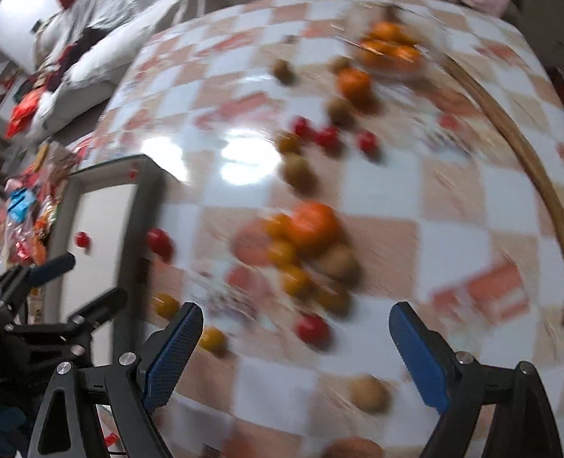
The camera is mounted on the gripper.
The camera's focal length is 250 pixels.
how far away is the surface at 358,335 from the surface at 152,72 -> ~0.518 m
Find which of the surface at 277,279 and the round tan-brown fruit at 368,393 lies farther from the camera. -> The surface at 277,279
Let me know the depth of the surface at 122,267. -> ~0.214 m
